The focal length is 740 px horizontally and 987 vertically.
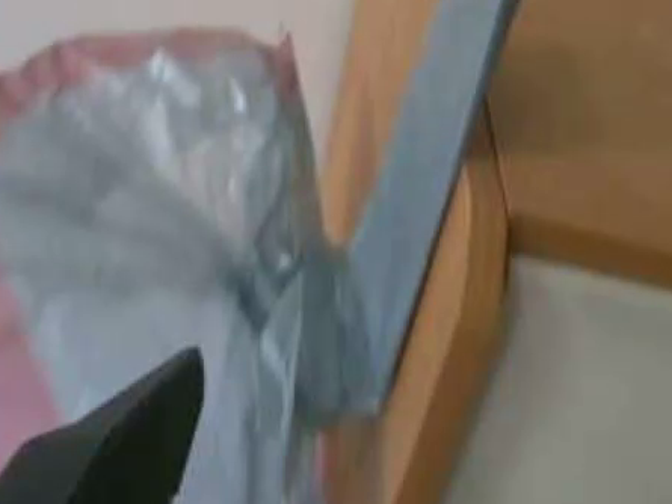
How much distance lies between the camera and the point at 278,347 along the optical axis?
281 millimetres

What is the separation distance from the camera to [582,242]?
0.241 m

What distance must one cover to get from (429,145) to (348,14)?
32.8cm

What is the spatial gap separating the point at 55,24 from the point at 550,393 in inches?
17.44

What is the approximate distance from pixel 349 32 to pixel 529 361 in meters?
0.352

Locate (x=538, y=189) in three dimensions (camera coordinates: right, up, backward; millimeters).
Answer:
(69, 16, -245)

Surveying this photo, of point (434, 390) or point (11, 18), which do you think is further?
point (11, 18)

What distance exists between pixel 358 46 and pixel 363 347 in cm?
25.6

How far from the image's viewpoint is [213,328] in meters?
0.285

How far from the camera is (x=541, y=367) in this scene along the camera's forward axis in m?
0.260

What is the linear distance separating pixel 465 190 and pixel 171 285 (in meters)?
0.119

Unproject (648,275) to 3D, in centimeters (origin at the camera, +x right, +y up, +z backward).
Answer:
(11.1, -0.6, -25.0)

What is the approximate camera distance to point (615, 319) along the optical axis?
25.4 cm

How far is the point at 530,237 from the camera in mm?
237

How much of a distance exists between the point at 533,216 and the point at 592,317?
0.136ft

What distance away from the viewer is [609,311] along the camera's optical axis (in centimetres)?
25.2

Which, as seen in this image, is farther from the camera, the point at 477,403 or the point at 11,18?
the point at 11,18

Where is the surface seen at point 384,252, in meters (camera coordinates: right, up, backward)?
(0.019, 0.000, -0.286)

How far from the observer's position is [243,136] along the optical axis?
32.0 cm

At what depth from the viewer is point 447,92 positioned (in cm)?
24.3
